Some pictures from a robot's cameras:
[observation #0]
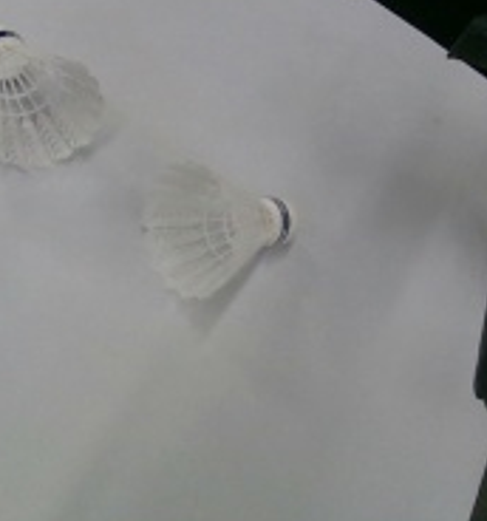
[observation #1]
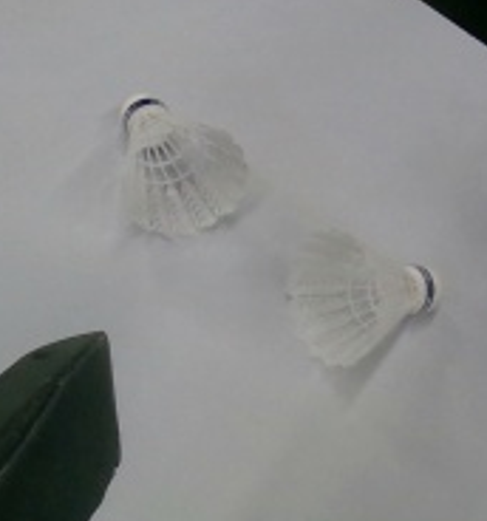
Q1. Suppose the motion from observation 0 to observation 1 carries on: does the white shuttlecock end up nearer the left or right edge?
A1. right

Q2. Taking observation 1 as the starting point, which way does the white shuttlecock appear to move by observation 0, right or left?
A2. left

